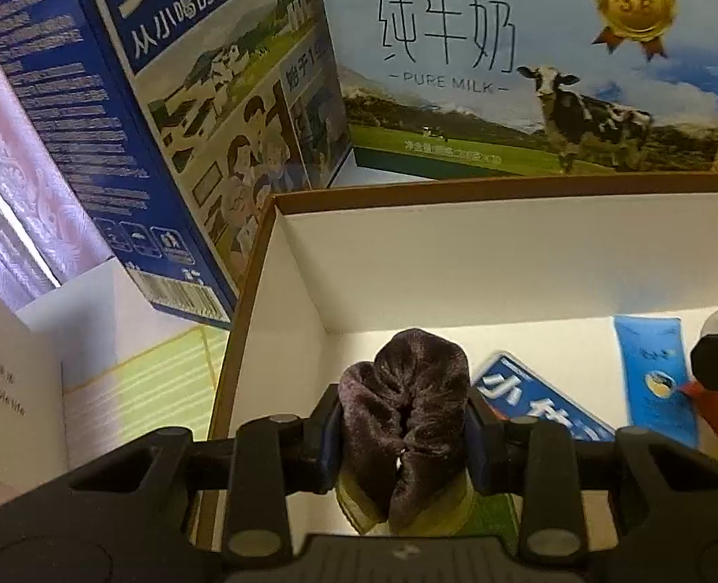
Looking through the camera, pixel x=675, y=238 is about 0.228 metres away.
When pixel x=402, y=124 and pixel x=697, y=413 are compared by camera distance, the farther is pixel x=402, y=124.
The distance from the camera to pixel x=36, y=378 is 0.296 metres.
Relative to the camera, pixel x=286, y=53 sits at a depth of 0.303 metres.
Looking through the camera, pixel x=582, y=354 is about 0.280 metres away.
